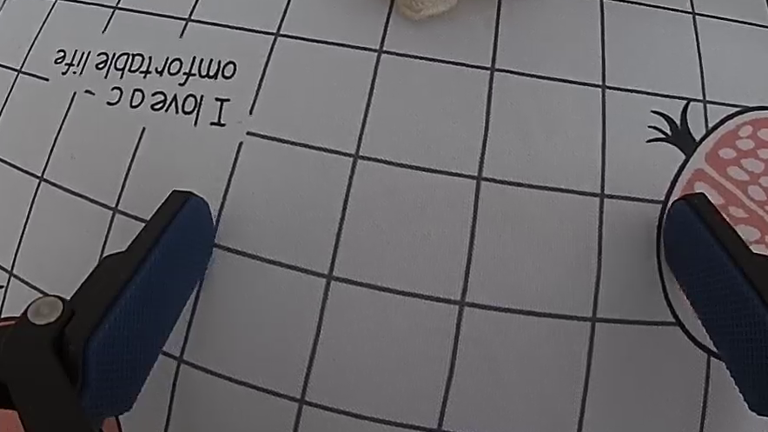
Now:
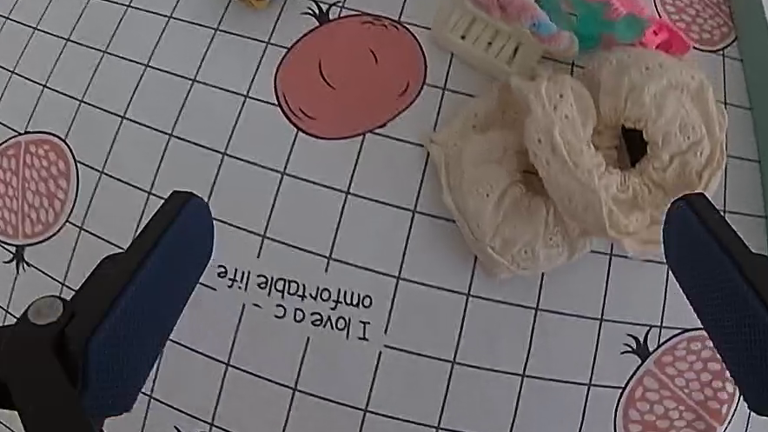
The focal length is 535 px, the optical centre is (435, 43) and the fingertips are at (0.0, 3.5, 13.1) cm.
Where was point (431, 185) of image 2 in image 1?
out of view
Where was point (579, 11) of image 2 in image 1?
out of view
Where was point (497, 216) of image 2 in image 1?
out of view
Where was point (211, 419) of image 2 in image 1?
[11, 265]
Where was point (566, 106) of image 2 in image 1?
out of view
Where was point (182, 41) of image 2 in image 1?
out of view
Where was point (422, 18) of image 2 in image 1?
out of view
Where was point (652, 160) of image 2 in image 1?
out of view
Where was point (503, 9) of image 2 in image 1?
out of view
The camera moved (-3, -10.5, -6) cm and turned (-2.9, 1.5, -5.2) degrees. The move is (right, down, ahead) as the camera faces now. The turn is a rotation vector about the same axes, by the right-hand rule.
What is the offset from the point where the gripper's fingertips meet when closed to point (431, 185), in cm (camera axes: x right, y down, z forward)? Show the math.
Match in image 1: out of view, so can't triangulate
Depth ≈ 21.5 cm
Right of the camera ≈ -0.2 cm
Down from the camera ≈ 5.9 cm
From the fingertips = (right, down, depth) - fingertips = (-0.2, 5.9, 21.5) - (0.0, 3.5, 13.1) = (-0.2, 2.4, 8.4) cm
Between the fingers? no
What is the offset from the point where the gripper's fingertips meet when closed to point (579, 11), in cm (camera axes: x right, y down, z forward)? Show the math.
Match in image 1: out of view, so can't triangulate
Depth ≈ 21.7 cm
Right of the camera ≈ 6.0 cm
Down from the camera ≈ -1.3 cm
From the fingertips = (right, down, depth) - fingertips = (6.0, -1.3, 21.7) - (0.0, 3.5, 13.1) = (6.0, -4.8, 8.6) cm
Between the fingers? no
